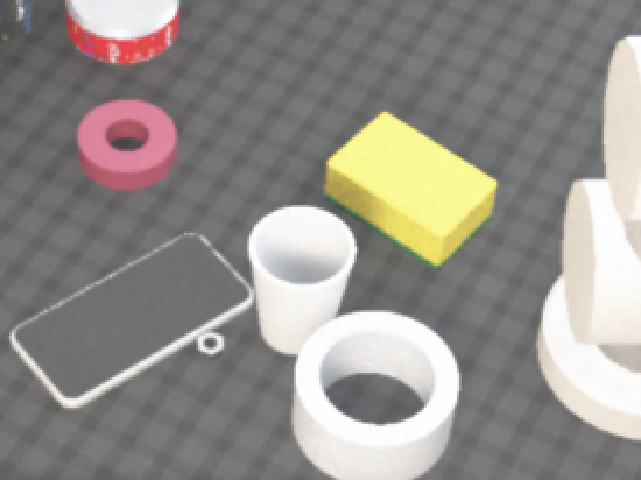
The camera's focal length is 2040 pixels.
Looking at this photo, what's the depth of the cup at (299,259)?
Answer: ~1.38 m
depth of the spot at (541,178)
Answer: ~1.49 m
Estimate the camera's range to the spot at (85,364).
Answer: ~1.35 m
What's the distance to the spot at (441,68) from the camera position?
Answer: ~1.56 m
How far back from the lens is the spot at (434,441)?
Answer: ~1.30 m
